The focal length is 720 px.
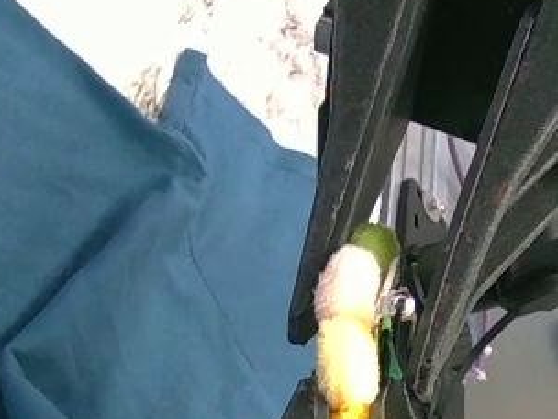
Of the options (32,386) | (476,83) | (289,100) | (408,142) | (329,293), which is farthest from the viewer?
(408,142)

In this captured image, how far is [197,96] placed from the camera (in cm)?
40.4

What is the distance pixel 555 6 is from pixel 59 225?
8.85 inches

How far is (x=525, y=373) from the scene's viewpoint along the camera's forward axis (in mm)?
709

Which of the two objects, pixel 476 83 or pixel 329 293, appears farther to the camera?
pixel 476 83

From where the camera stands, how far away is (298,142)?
491 millimetres

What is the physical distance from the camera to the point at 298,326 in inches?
5.74

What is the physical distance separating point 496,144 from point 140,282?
0.214 meters

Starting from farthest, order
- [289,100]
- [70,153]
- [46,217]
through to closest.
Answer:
1. [289,100]
2. [70,153]
3. [46,217]

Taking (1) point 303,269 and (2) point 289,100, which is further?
(2) point 289,100

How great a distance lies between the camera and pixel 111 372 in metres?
0.290

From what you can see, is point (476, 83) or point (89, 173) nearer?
point (476, 83)

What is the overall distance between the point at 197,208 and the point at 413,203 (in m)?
0.291

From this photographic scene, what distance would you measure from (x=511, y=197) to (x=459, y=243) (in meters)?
0.014

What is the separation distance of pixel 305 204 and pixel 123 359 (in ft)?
0.598

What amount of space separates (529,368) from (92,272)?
22.48 inches

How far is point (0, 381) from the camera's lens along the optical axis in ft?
0.793

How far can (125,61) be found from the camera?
37.8 cm

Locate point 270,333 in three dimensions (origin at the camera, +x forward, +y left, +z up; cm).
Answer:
(38.6, 0.4, -6.7)

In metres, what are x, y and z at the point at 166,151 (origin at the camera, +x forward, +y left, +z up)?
(0.354, 0.051, 0.026)

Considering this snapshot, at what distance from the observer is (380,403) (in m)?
0.123

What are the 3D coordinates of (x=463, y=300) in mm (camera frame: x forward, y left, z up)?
(138, -36, -18)

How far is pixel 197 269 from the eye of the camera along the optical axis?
1.176 ft
